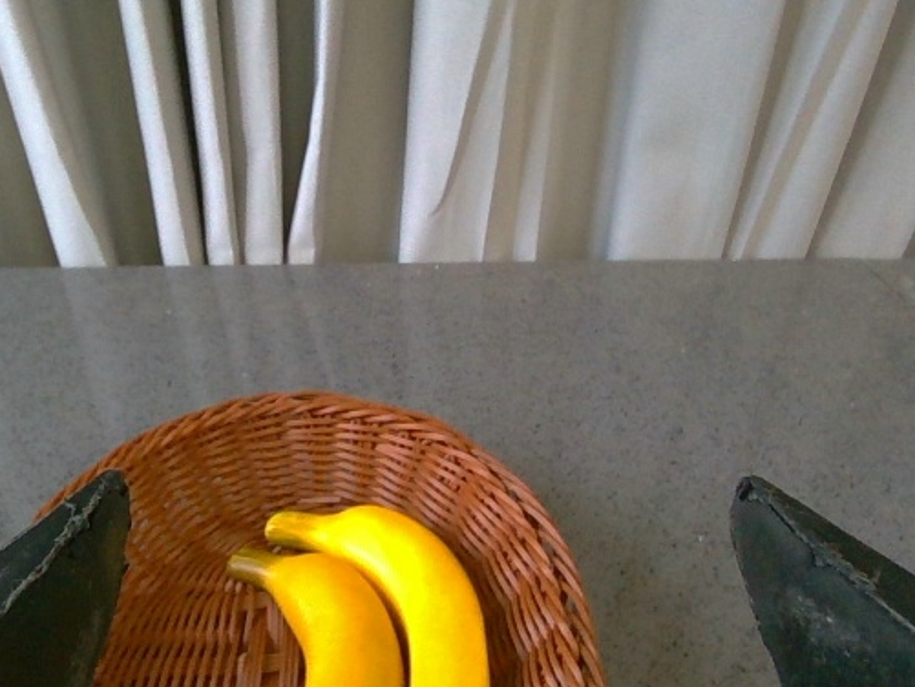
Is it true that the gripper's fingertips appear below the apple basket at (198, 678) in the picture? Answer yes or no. No.
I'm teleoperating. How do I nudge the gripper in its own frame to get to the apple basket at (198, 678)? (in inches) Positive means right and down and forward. [-3.2, 8.4, 4.6]
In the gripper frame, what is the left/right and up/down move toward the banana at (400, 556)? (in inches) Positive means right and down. [0.2, 6.8]
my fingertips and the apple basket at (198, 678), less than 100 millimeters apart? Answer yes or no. No.
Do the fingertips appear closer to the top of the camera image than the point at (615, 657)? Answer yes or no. Yes.
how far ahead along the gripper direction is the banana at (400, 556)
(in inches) 5.9
